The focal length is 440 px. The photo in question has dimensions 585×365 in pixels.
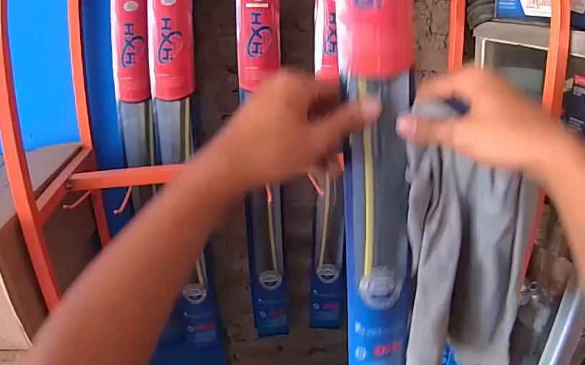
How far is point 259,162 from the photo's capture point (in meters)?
0.299

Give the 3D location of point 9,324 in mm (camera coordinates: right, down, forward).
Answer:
(-349, 168, 434)

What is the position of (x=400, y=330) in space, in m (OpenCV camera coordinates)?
(0.115, 0.159, 0.443)

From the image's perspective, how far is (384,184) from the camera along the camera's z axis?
0.389 m

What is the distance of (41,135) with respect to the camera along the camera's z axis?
2.333 ft

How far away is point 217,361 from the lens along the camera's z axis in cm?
96.3

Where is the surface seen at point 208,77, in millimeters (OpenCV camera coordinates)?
(-145, -180, 730)

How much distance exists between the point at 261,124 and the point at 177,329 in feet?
2.144

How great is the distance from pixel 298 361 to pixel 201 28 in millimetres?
783

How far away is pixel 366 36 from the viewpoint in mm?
344

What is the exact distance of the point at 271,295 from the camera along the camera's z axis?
84.0 cm

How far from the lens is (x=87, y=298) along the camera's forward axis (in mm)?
231

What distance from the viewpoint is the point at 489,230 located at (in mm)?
368

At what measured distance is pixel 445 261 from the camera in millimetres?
386
